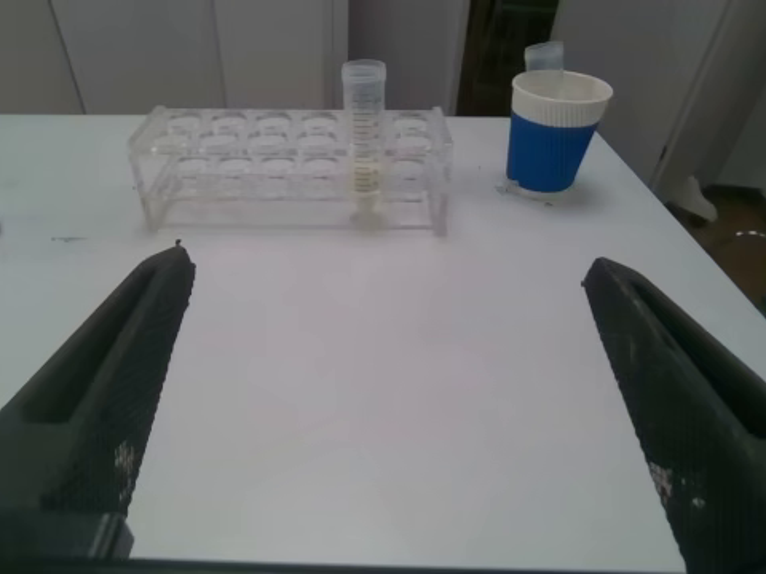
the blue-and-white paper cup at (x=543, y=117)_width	6.2 centimetres
